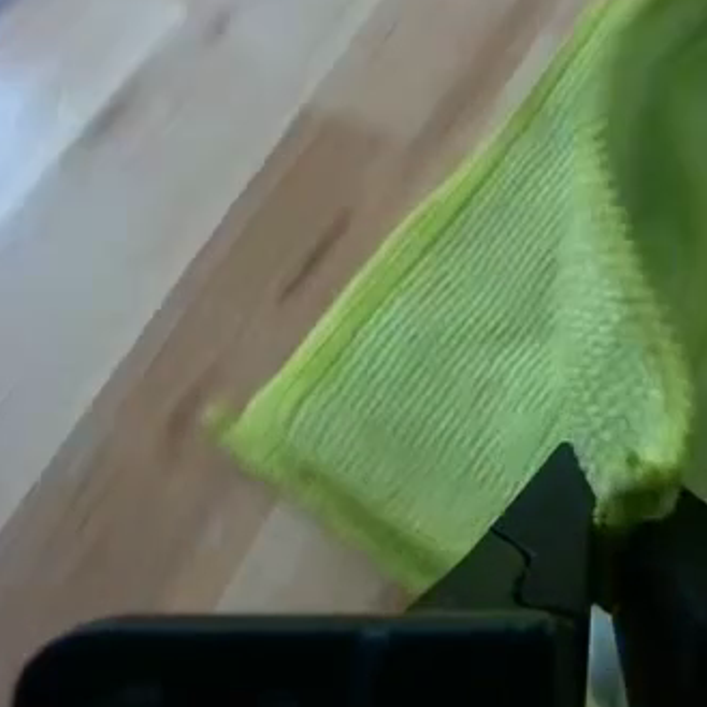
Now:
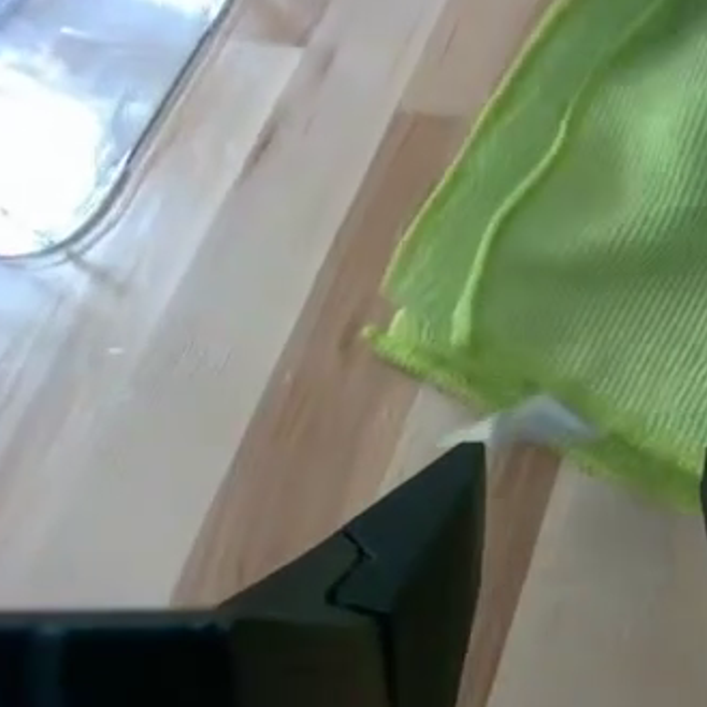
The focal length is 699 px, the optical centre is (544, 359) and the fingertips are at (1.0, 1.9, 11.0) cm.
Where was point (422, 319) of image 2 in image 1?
[290, 413]
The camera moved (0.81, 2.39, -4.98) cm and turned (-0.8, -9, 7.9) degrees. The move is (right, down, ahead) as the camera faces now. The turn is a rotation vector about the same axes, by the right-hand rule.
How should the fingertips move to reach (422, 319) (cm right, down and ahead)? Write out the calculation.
Match in image 1: (290, 413)
Lens distortion: small
With the camera's turn undone = (290, 413) rotated by (0.8, 9, -7.9) degrees = (417, 427)
Disparity in y = 427 - 319 = 108 px
Pixels from centre = 427 - 359 = 68 px
Depth = (focal length * move down - pixels from centre * move ahead) / disparity = (699 * 2.39 - 68 * (-4.98)) / 108 = (1670.61 - (-338.64)) / 108 = 2009.25 / 108 = 18.6 cm
Right of the camera = (x - centre x) * depth / focal length = (422 - 544) * 18.6 / 699 = -3.2 cm
Down from the camera = (y - centre y) * depth / focal length = (319 - 359) * 18.6 / 699 = -1.1 cm
From the fingertips = (right, down, depth) - fingertips = (-3.2, -1.1, 18.6) - (1.0, 1.9, 11.0) = (-4.2, -3.0, 7.6) cm
Would closing now pinch that exact spot? no
